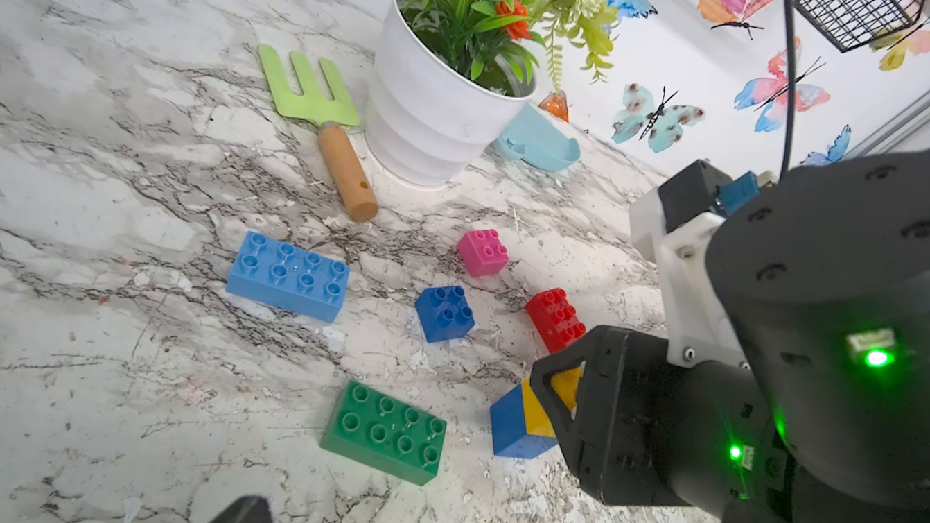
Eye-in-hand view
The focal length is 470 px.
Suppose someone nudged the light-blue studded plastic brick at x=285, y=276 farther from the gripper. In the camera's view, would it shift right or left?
left

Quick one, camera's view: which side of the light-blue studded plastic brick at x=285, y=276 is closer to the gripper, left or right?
right

